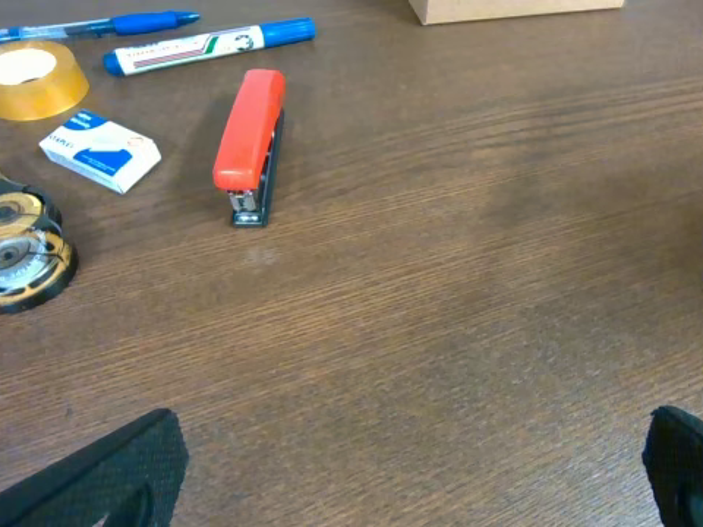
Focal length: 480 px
In this wrist-cam shot, is the blue marker at column 129, row 60 on the left or the right side of the fingers?
Answer: left
Should the end effector go left or right so it's aligned with the blue pen at column 142, row 22?
Answer: left
State whether the red stapler at column 246, row 161 appears left or right of the gripper.
Answer: left
